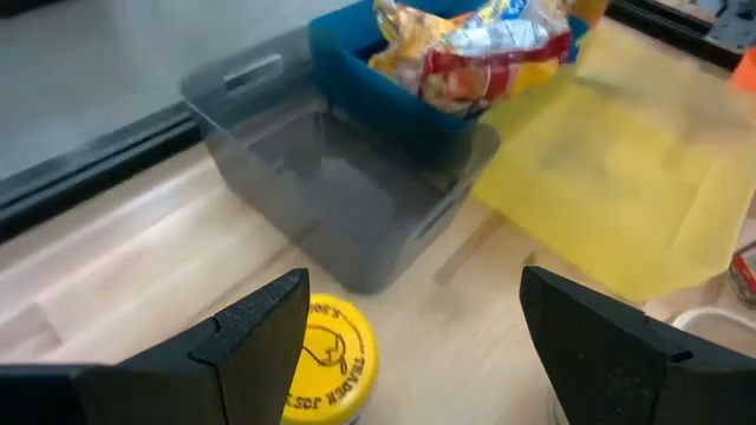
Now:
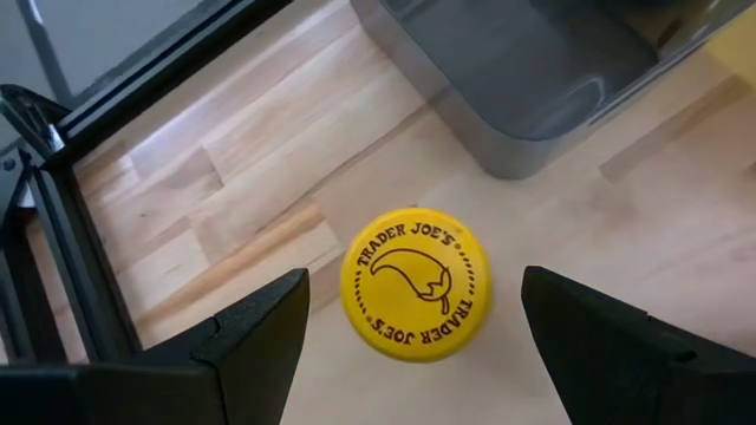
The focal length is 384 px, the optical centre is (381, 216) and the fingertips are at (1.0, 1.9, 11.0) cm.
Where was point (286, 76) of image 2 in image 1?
[152, 225]
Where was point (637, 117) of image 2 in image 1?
[448, 240]
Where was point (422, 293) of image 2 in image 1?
[322, 359]
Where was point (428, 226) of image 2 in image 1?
[319, 306]
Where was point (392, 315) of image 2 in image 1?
[299, 387]
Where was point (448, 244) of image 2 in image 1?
[337, 318]
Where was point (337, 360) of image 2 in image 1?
out of view
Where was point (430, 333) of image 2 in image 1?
[334, 393]
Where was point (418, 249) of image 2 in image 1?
[314, 323]
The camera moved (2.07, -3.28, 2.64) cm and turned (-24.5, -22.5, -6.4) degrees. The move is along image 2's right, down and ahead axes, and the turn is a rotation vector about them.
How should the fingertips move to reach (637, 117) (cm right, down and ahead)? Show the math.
Same point in image 1: (448, 240)
Lens distortion: small
Without the rotation = (448, 240) rotated by (24.5, 22.5, 6.4) degrees = (645, 76)
Shift in y = 76 - 117 = -41 px
Pixels from centre = 76 - 216 = -140 px
Depth = (focal length * move down - pixels from centre * move ahead) / shift = (384 * (-3.28) - (-140) * 2.64) / (-41) = (-1259.52 - (-369.6)) / (-41) = -889.92 / (-41) = 21.7 cm
Right of the camera ~ 14.6 cm
Down from the camera ~ -5.7 cm
Offset = (right, down, depth) - fingertips = (14.6, -5.7, 21.7) - (1.0, 1.9, 11.0) = (13.6, -7.6, 10.7) cm
Would the fingertips close on that exact spot? no
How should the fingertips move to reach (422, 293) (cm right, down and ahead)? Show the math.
Same point in image 1: (322, 359)
Lens distortion: small
Without the rotation = (322, 359) rotated by (24.5, 22.5, 6.4) degrees = (470, 189)
Shift in y = 189 - 293 = -104 px
Pixels from centre = 189 - 216 = -27 px
Depth = (focal length * move down - pixels from centre * move ahead) / shift = (384 * (-3.28) - (-27) * 2.64) / (-104) = (-1259.52 - (-71.28)) / (-104) = -1188.24 / (-104) = 11.4 cm
Right of the camera = (x - centre x) * depth / focal length = (422 - 381) * 11.4 / 384 = 1.2 cm
Down from the camera = (y - centre y) * depth / focal length = (293 - 216) * 11.4 / 384 = 2.3 cm
Offset = (right, down, depth) - fingertips = (1.2, 2.3, 11.4) - (1.0, 1.9, 11.0) = (0.2, 0.4, 0.4) cm
Would the fingertips close on that exact spot? yes
